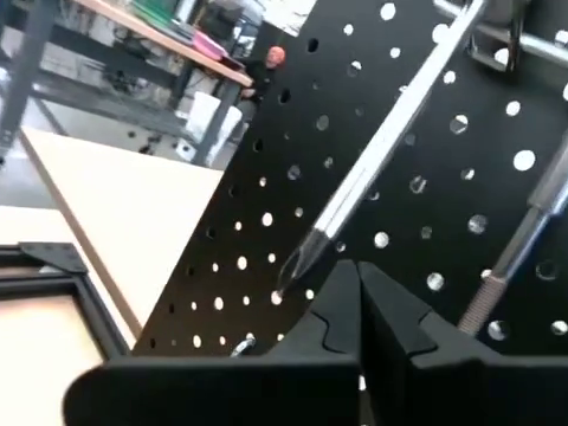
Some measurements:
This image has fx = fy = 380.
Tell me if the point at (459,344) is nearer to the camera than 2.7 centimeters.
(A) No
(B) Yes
A
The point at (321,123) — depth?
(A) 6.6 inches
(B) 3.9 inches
A
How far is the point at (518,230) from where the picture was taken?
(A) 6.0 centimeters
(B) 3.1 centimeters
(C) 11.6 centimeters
C
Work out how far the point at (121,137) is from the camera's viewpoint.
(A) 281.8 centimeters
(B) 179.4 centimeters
A
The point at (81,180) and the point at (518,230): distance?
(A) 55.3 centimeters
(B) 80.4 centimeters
B
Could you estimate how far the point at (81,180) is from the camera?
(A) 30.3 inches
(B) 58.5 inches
A
